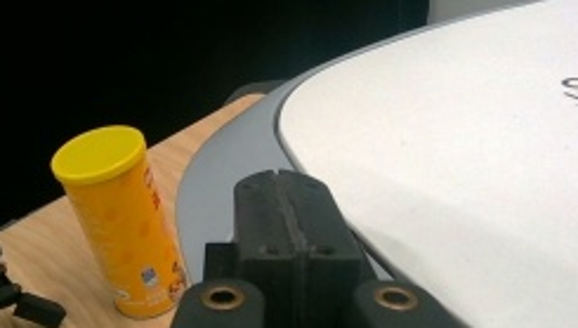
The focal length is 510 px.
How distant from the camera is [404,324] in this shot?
0.223 ft

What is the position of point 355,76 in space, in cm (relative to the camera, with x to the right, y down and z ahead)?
(2.2, -3.0, 18.4)

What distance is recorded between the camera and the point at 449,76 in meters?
0.173

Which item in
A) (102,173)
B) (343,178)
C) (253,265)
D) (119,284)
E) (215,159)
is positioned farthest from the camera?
(119,284)

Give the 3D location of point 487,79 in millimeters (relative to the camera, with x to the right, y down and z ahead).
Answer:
(61, -26, 168)

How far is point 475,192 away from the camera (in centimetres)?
12.6

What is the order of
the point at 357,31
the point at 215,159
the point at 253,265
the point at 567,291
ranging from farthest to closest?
1. the point at 357,31
2. the point at 215,159
3. the point at 567,291
4. the point at 253,265

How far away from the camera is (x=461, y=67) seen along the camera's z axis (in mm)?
178

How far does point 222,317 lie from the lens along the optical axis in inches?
2.60

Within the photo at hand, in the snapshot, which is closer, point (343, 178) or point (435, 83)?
point (343, 178)

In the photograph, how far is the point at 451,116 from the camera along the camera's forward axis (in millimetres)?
154

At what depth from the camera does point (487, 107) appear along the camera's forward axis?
155 mm

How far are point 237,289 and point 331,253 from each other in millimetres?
17

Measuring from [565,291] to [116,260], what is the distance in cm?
34.5

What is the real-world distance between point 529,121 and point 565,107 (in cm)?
1.2

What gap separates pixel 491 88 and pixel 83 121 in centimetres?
95.1

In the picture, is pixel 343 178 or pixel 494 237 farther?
pixel 343 178

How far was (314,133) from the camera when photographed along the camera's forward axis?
15.7 cm

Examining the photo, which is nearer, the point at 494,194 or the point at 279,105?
the point at 494,194

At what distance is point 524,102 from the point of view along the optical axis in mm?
154

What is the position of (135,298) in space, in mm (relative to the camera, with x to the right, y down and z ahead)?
(-128, 112, 410)

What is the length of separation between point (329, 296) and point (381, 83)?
0.110 meters
